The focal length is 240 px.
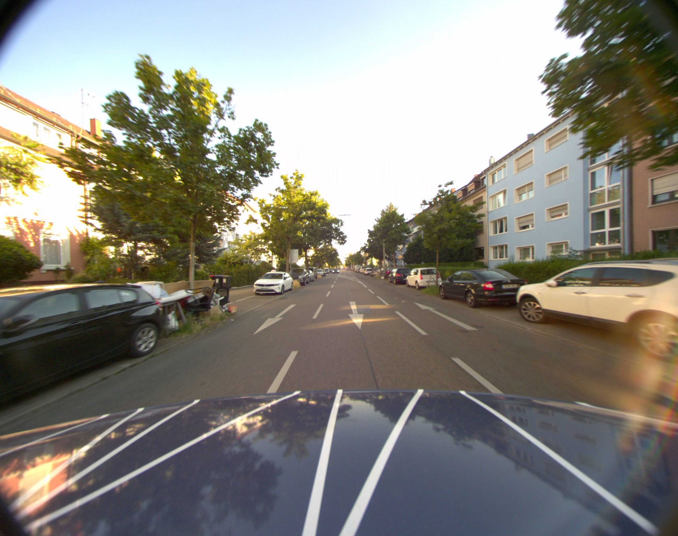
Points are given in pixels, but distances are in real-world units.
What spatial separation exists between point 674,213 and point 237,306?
72.7 feet

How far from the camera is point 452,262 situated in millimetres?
28458

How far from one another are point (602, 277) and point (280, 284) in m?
13.7

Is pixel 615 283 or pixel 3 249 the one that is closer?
pixel 615 283

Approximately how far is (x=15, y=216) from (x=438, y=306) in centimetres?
2100

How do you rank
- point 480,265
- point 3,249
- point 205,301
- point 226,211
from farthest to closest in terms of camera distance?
1. point 480,265
2. point 3,249
3. point 226,211
4. point 205,301

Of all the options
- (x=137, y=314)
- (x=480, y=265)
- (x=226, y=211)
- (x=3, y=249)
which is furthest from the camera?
(x=480, y=265)

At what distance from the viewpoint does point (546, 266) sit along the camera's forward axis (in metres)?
11.1

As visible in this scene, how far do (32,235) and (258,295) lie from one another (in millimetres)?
11743

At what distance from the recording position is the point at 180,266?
1224 cm

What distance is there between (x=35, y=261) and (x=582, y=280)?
61.7ft

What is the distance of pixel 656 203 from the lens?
13.2 meters

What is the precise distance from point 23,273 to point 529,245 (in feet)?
105

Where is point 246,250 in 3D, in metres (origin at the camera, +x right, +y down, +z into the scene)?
(-11.27, -2.40, 28.56)

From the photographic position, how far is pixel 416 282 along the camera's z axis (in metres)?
16.4

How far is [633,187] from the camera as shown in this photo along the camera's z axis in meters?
13.6

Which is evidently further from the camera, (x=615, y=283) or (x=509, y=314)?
(x=509, y=314)

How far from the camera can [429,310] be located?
9447 millimetres

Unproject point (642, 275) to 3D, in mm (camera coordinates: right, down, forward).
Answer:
(5215, 86, 4109)

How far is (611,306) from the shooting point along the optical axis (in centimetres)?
438

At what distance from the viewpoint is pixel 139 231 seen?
32.5ft

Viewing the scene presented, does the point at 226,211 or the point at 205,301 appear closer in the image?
the point at 205,301

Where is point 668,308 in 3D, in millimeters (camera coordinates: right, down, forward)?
(5025, 572, 3642)
